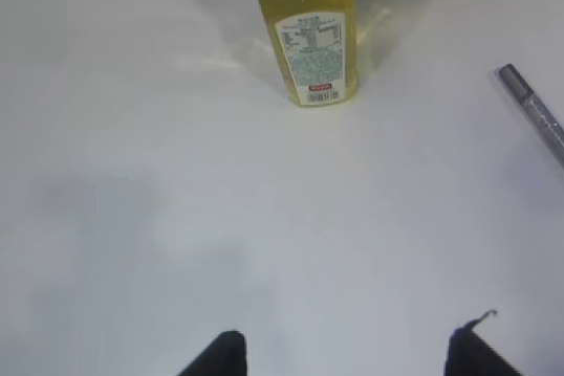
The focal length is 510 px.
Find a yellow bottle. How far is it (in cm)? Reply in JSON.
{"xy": [310, 27], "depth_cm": 31.6}
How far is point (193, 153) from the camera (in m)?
0.424
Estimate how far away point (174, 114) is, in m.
0.432
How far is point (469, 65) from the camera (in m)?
0.431
